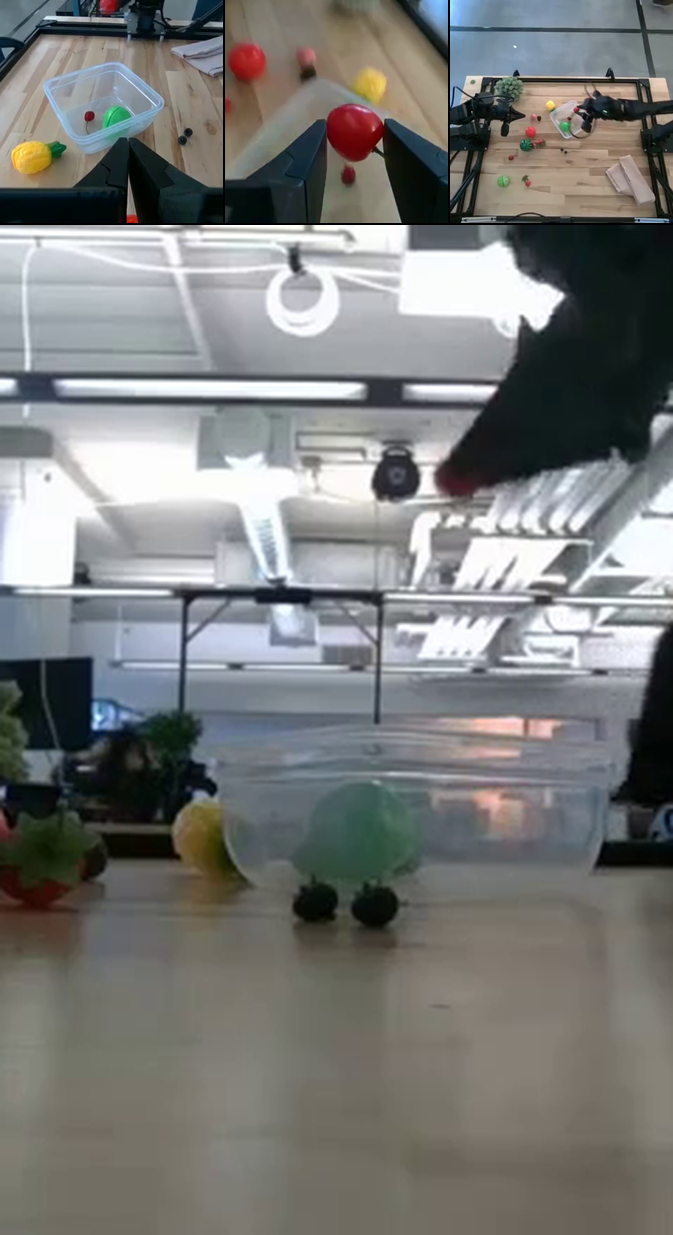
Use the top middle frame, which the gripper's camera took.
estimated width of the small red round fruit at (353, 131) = 2.4cm.
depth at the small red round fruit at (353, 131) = 10.0cm.
